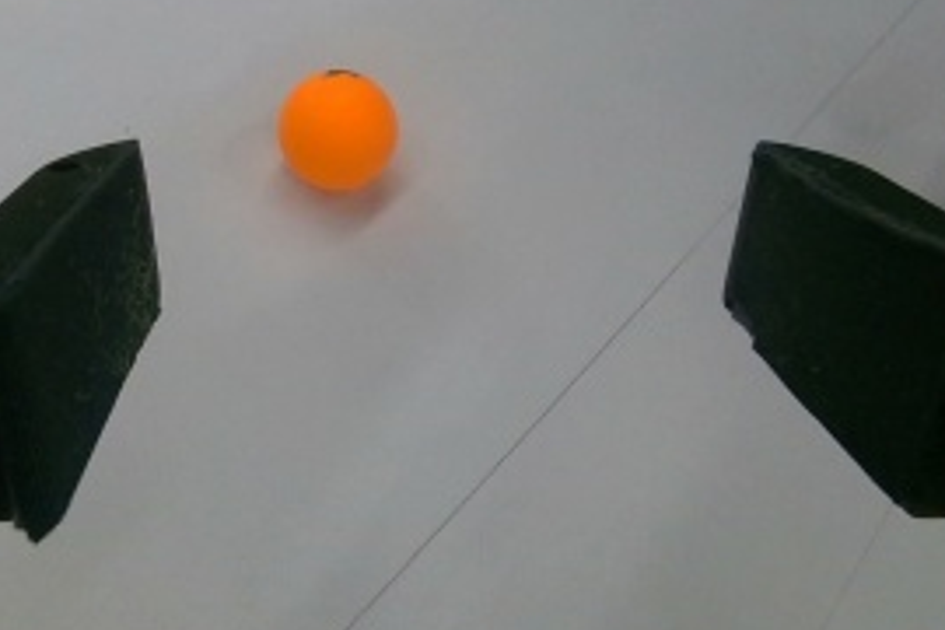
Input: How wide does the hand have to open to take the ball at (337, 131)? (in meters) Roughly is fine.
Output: 0.04 m
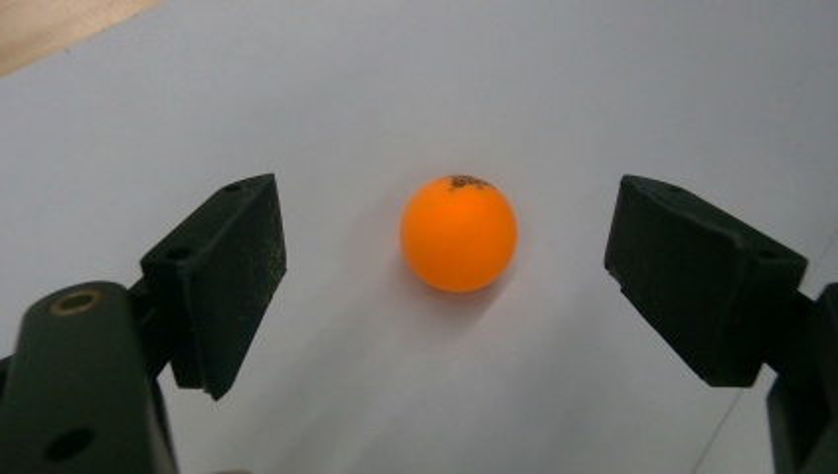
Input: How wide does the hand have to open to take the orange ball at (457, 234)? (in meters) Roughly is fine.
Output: 0.04 m
